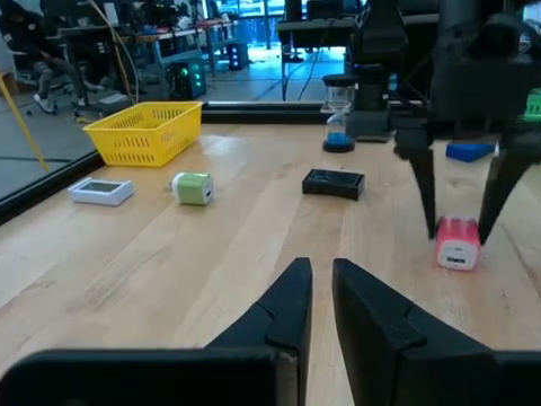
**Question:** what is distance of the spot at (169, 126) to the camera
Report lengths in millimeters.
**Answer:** About 495 mm.

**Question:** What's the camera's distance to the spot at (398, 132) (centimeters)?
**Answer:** I'd estimate 27.1 cm.

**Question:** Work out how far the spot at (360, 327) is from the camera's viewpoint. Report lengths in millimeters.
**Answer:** Close to 77 mm.

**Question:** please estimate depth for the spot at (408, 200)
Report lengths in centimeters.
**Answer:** Its depth is about 36.8 cm.

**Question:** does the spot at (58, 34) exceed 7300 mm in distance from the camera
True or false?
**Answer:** false

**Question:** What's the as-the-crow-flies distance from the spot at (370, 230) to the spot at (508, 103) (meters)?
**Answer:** Around 0.153 m, point to point.

